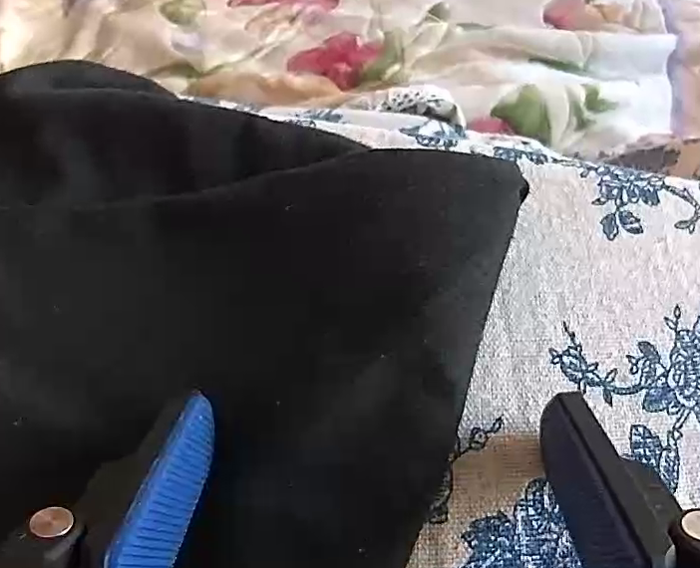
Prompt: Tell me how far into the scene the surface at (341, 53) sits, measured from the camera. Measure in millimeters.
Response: 633

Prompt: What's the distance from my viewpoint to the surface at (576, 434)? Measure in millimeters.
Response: 97

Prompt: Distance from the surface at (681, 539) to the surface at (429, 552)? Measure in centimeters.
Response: 5.2

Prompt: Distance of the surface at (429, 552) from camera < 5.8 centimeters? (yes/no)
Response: No

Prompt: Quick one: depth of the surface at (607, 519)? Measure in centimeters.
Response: 7.9

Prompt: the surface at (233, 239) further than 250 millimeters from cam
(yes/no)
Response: No

